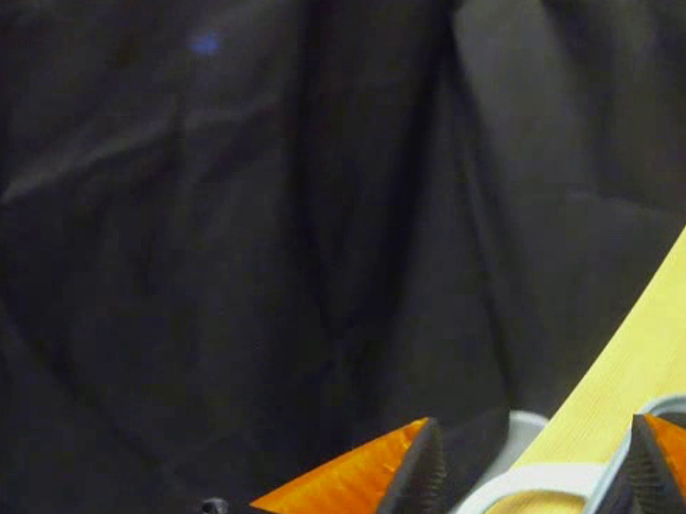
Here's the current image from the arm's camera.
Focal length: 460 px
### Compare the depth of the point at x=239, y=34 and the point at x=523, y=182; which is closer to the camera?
point at x=239, y=34

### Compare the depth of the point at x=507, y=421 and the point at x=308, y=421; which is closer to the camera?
point at x=308, y=421

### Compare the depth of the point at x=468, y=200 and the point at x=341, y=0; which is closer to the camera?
point at x=341, y=0

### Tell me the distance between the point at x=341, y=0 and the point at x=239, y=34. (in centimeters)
12.8

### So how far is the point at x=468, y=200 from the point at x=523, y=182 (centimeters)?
9.4

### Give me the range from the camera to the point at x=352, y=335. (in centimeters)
65.3

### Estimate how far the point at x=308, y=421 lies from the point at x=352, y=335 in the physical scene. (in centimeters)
16.7

